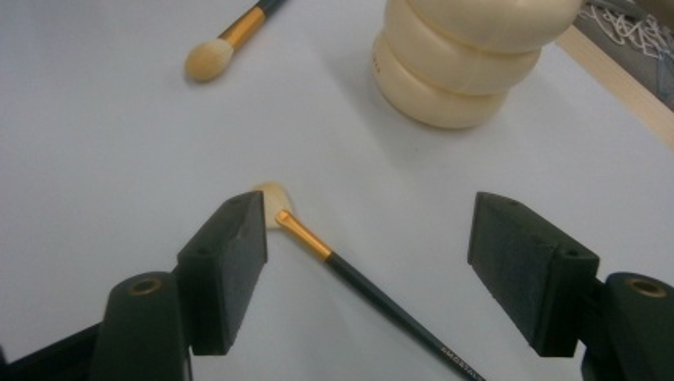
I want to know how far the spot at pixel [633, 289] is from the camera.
About 2.5 inches
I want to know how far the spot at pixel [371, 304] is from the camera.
About 6.9 inches
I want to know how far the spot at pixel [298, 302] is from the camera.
About 6.7 inches
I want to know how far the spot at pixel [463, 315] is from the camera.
About 7.1 inches
